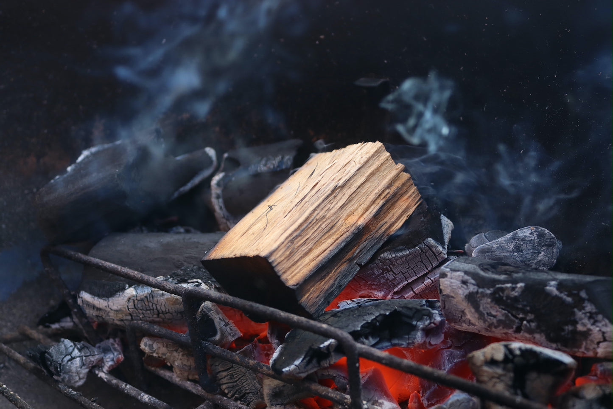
Pick the nearer of the charcoal piece at column 116, row 188 and the oak wood chunk at column 314, row 229.
the oak wood chunk
Find the distance between the charred log at column 363, row 330 and the oak wood chunk at column 314, row 229. Give it in m.
approximately 0.051 m
Could you estimate how far the spot at pixel column 219, row 33 is from the camera (m)?
approximately 0.425 m
Looking at this photo, what's the depth of the charred log at column 363, row 330 (m)?
approximately 0.268 m
Give the depth of the spot at pixel column 295, row 299 relative to the camera. Give it in m.
approximately 0.272 m
